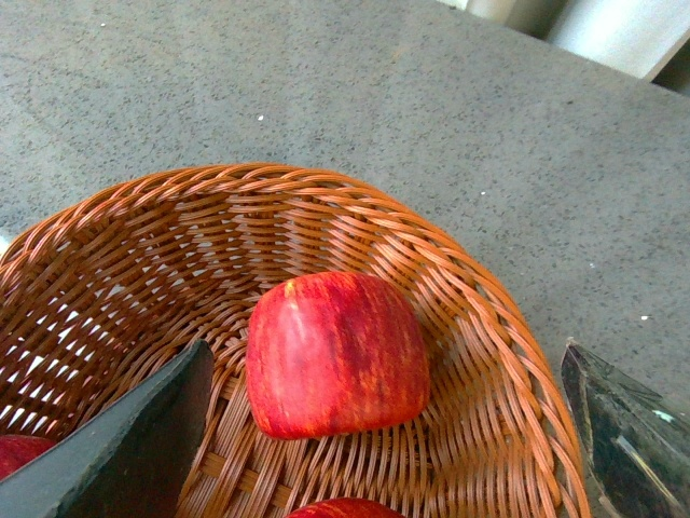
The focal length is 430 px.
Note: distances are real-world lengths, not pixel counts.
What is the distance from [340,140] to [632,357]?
8.63 inches

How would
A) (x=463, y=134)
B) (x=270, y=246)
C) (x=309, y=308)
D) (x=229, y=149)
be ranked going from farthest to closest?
(x=463, y=134) > (x=229, y=149) > (x=270, y=246) > (x=309, y=308)

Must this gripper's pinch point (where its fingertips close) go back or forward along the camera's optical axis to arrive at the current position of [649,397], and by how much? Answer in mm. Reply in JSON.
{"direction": "back", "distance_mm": 22}

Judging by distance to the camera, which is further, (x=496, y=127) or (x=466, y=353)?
(x=496, y=127)

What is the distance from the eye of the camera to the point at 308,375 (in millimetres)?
139

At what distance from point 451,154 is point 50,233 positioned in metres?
0.23

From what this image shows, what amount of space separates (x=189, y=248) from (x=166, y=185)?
3.2 centimetres

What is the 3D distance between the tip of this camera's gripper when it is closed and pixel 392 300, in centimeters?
4.9

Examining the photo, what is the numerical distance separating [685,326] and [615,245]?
6.1 cm

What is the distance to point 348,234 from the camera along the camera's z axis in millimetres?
192

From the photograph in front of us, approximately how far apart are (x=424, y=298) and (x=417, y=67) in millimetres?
217

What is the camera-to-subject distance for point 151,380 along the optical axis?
0.08 metres

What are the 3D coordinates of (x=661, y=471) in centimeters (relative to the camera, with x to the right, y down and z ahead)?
(5.4, 3.5, 7.2)

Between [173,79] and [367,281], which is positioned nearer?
[367,281]

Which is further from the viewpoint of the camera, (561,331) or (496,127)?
(496,127)

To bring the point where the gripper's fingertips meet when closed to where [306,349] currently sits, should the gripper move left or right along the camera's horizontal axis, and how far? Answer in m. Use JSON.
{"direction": "left", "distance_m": 0.021}

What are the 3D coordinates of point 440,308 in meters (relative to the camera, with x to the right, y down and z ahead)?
(0.041, 0.018, 0.182)

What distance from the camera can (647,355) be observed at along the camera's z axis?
9.66 inches

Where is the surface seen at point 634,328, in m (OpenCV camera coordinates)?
(0.172, 0.038, 0.252)

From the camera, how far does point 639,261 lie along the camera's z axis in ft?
0.90

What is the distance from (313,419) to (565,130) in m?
0.29

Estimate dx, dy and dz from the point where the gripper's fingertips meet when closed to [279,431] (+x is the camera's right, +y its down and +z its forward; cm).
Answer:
(-3.0, 3.4, 4.1)

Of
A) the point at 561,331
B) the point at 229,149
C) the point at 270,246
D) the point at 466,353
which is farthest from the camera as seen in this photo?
the point at 229,149

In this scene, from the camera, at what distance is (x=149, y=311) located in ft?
0.66

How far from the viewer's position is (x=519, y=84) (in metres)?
0.33

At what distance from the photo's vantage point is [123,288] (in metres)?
0.19

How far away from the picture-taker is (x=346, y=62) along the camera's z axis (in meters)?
0.32
